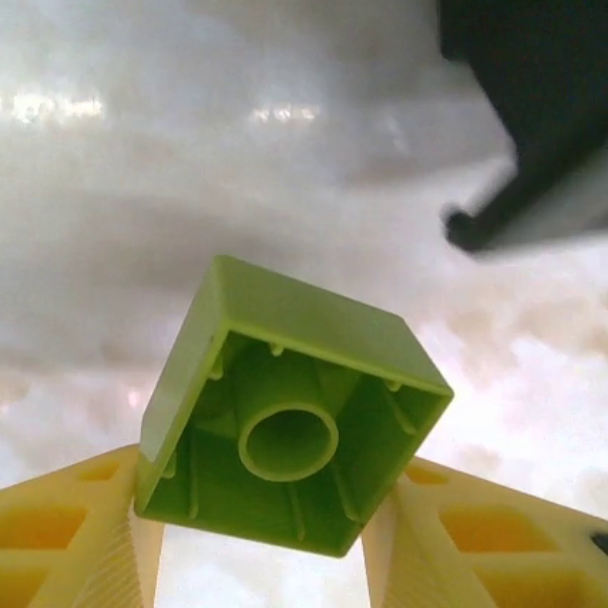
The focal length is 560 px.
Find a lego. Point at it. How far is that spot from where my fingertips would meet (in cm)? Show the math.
Where the fingertips would meet: at (263, 475), depth ≈ 9.4 cm
Lego: at (298, 395), depth ≈ 7.6 cm
Forward = object depth - fingertip depth = 7.6 - 9.4 = -1.8 cm
Right of the fingertips ≈ 0.5 cm
Down from the fingertips ≈ -1.7 cm
Total distance = √(forward² + right² + down²) = √((-1.8)² + 0.5² + (-1.7)²) = 2.5 cm
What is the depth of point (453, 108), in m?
0.101
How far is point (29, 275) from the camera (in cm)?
10.1
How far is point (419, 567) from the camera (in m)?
0.063
